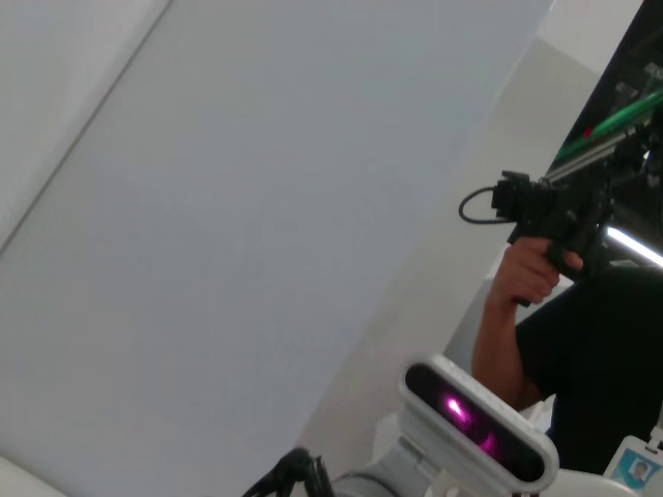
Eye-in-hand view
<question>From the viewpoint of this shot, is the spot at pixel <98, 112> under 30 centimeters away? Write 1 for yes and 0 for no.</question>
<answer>0</answer>
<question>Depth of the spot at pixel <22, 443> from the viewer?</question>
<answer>62.6 centimeters</answer>
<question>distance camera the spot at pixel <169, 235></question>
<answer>64.3 centimeters</answer>
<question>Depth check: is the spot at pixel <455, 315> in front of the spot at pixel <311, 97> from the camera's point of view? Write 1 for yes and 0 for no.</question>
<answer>0</answer>
